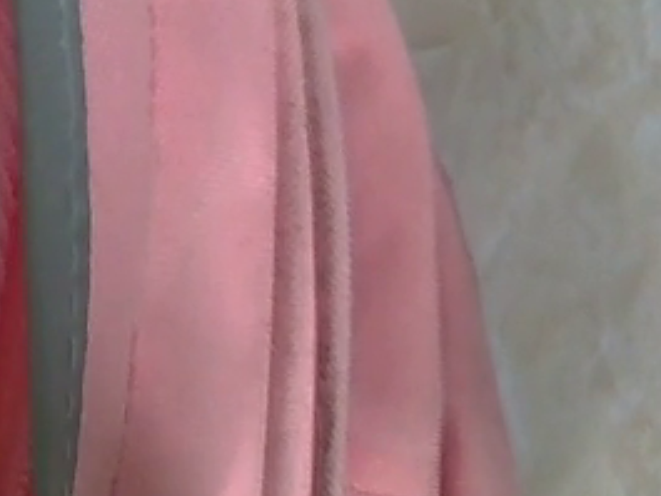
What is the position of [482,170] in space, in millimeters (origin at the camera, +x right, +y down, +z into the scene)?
(45, -23, 302)

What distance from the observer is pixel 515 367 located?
0.309 metres

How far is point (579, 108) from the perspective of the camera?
0.338m

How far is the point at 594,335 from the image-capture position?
0.340m

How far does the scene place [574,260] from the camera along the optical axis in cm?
33.4

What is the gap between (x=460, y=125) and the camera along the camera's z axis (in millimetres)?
295

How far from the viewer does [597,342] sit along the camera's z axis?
0.340 metres

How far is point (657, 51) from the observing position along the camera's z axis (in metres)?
0.374

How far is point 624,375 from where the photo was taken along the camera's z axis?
0.352 metres

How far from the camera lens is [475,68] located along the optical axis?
30.1 cm
